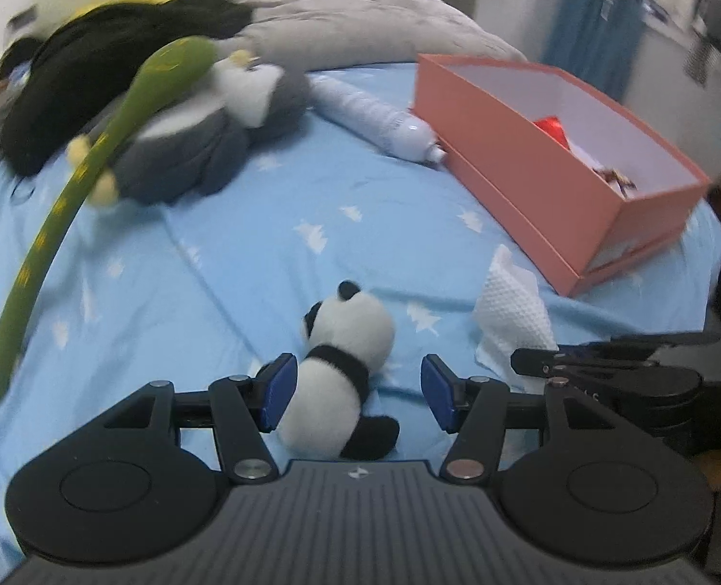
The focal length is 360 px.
> camera to point (323,146) distance pls
I need it in mm. Format: JSON
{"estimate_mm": 437}
> Find the distance between point (122,172) and the camera. I need it in mm. Format: JSON
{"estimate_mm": 282}
> What's the 3D distance point (424,161) to point (173,180) in mm? Format: JSON
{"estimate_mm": 293}
> How far away does point (414,261) sit from the point where this was shot in mm? Format: JSON
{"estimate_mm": 325}
> Point (173,180) is it farther from camera than point (540,31)? Format: JSON
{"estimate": false}
> Okay, how far behind point (124,194) does point (424,161) sit in mm? Format: JSON
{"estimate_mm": 130}
> How distant is point (414,261) from point (124,194) in mm? Format: JSON
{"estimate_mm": 293}
